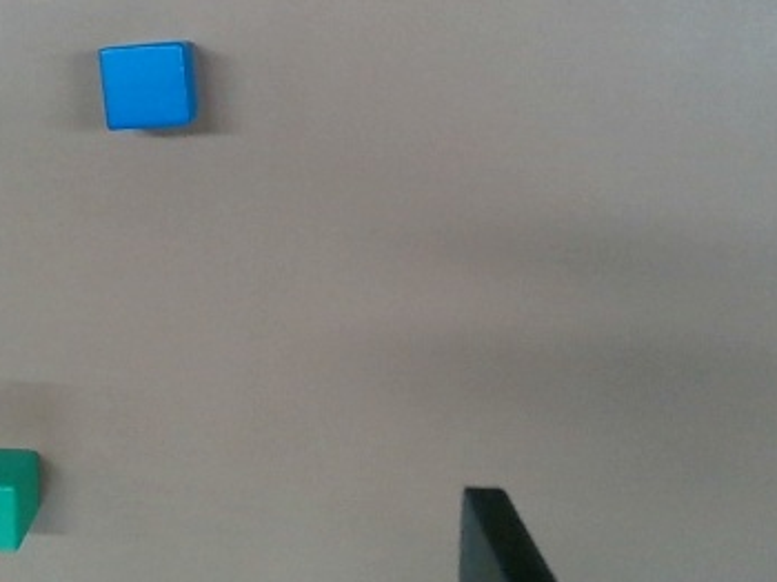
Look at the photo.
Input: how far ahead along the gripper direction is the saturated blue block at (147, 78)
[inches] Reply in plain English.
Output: The forward distance from the fingertips along the approach axis to the saturated blue block at (147, 78) is 14.1 inches.
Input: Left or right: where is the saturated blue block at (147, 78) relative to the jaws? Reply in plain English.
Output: The saturated blue block at (147, 78) is positioned to the gripper's left.
